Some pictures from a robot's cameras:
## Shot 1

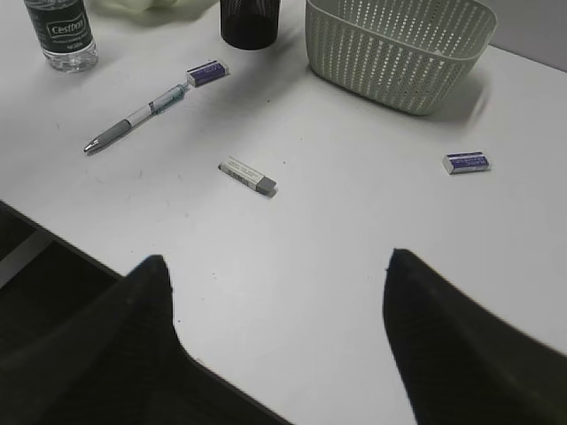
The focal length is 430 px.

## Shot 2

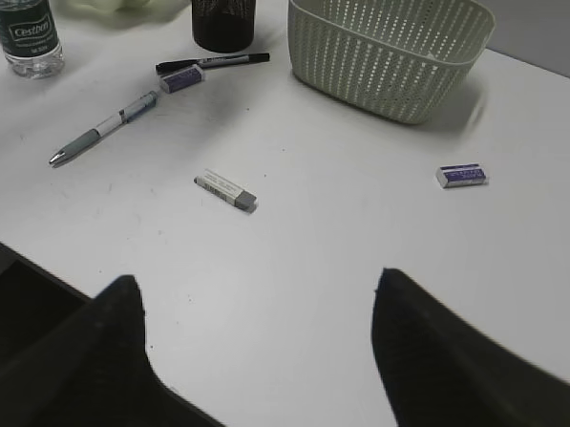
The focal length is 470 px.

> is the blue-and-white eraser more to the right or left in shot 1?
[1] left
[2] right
[2]
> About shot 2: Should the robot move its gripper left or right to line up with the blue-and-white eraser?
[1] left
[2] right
[2]
